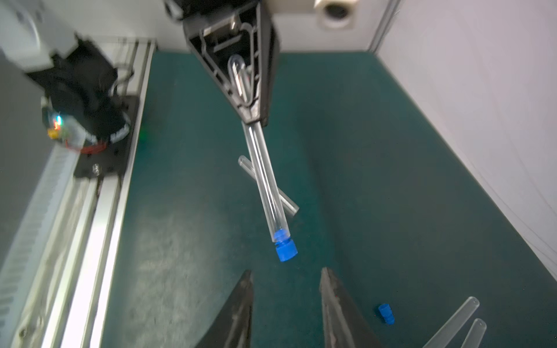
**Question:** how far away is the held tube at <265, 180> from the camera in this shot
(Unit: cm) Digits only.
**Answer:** 15.2

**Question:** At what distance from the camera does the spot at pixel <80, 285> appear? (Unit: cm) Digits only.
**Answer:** 25.7

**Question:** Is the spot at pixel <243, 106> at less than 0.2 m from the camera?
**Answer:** Yes

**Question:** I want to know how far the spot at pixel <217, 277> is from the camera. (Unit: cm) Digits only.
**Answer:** 28.6

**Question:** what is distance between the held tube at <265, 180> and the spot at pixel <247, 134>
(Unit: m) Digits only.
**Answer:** 0.039

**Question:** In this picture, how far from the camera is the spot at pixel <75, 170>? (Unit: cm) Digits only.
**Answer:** 32.6

